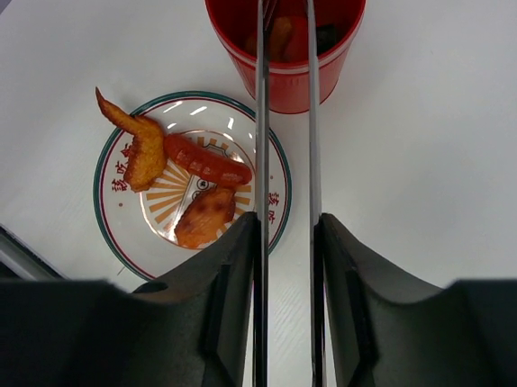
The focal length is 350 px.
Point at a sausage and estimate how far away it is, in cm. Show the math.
Location: (208, 162)
Edge pixels: (164, 142), (247, 183)
Size in pixels = √((247 − 164)² + (183 − 142)²) = 93 px
True size ≈ 9.3 cm
Depth = focal length × true size ÷ size in pixels = 350 × 9.3 ÷ 93 = 35.0 cm
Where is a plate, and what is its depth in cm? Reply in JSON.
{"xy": [140, 245], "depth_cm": 35.9}
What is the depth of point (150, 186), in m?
0.364
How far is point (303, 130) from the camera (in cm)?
37.2
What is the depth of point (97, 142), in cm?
37.6
